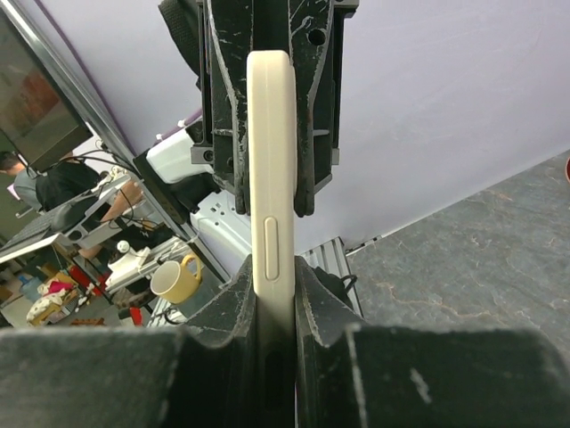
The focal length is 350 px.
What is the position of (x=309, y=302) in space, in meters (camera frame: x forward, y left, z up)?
(0.094, -0.007, -0.024)

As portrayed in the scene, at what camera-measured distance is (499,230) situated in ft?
1.932

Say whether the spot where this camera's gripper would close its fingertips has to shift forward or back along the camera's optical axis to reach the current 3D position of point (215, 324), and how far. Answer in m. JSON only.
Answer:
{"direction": "back", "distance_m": 0.069}

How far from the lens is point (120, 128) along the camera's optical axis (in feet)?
2.294

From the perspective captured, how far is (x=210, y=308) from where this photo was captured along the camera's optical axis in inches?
3.52

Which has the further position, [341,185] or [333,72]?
[341,185]

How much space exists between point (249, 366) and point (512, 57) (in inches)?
31.38

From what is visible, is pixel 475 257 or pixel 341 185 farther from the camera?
pixel 341 185

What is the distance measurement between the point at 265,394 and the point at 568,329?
47.2cm

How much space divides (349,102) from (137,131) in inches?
16.94

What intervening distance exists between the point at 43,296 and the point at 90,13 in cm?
403.8

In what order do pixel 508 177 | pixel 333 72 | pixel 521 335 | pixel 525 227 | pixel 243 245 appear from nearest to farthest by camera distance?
pixel 521 335 → pixel 333 72 → pixel 243 245 → pixel 525 227 → pixel 508 177

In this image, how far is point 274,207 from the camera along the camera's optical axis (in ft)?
0.311

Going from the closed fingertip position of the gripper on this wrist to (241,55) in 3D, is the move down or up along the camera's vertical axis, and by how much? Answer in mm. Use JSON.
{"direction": "up", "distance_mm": 86}

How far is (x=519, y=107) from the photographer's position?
0.694 metres

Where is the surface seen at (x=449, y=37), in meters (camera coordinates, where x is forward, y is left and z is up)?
(0.637, -0.307, 0.327)

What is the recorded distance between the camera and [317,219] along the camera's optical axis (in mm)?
818

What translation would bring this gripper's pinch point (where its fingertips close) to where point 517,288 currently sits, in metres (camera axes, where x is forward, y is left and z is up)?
(0.338, -0.332, -0.083)

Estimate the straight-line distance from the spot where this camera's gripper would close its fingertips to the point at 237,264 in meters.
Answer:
0.737

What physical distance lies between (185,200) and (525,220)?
1.820 ft

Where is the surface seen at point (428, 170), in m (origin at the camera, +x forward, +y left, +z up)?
(0.756, -0.317, 0.096)

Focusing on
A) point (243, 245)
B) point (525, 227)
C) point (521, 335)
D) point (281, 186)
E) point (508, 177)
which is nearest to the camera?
point (521, 335)

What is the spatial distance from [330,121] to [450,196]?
70.7cm

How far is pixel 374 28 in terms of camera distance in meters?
0.630

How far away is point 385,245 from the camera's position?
719 mm

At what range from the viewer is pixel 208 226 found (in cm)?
51.6

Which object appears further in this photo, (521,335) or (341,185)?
(341,185)
